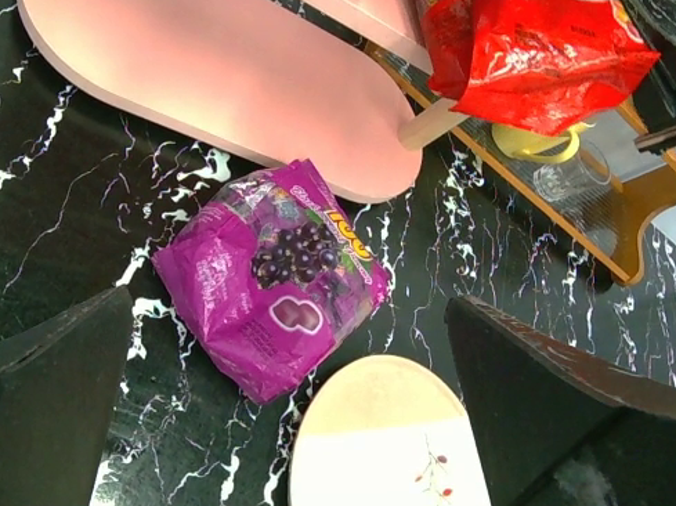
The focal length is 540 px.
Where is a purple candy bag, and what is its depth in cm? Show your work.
Position in the image: (268, 275)
Edges: (215, 198), (329, 353)
Span in pixels = √((329 - 215)² + (353 - 198)²) = 192 px
Actual span ≈ 13.6 cm
Distance = focal length · actual span / span in pixels = 540 · 13.6 / 192 = 38.2 cm
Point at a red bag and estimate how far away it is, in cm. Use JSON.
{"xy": [534, 44], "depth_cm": 27.6}
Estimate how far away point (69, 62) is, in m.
0.382
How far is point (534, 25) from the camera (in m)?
0.277
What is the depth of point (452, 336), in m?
0.150
